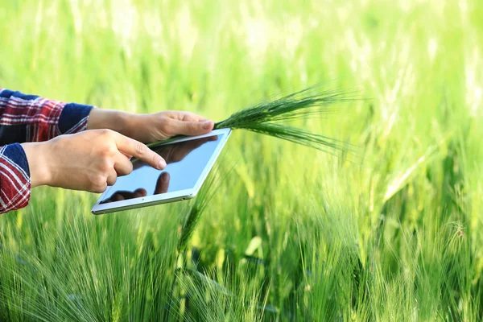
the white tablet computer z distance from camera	1.56 m
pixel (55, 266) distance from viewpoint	1.49 m
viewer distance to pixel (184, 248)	1.60 m
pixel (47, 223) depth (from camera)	1.62 m
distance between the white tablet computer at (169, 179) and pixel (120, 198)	0.08 m
